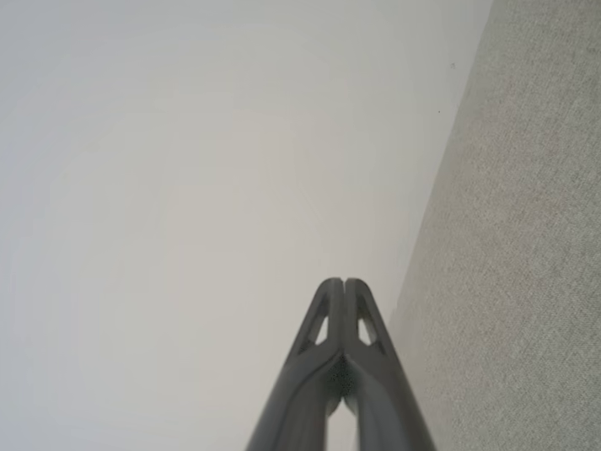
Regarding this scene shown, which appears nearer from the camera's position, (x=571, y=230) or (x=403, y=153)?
(x=571, y=230)

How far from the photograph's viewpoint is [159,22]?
576 millimetres

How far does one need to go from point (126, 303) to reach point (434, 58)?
628 mm

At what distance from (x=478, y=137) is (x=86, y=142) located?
1.841ft

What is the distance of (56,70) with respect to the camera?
0.596 m

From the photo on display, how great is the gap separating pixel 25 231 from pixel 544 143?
2.357 ft

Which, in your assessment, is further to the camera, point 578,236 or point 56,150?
point 56,150

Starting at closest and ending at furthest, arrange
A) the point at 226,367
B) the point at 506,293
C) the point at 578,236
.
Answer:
the point at 578,236 → the point at 506,293 → the point at 226,367

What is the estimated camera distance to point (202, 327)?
0.756 metres

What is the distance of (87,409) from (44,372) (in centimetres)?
11.0

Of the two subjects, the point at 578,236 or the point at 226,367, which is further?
the point at 226,367

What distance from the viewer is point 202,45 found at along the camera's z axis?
586 millimetres

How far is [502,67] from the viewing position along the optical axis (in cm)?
26.5

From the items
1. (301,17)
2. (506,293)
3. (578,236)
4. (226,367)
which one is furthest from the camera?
(226,367)

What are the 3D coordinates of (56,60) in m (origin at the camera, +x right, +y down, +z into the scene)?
(-0.324, -0.219, 0.591)

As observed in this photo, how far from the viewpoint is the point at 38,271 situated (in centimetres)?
69.5

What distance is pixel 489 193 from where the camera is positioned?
0.846 feet

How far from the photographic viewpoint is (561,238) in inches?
7.17

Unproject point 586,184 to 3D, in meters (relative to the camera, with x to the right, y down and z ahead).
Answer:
(0.125, -0.019, 0.171)

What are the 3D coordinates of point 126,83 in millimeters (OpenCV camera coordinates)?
(-240, -195, 607)

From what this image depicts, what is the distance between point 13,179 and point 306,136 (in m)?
0.433

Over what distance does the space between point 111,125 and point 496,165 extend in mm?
552

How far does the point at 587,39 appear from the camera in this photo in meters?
0.184
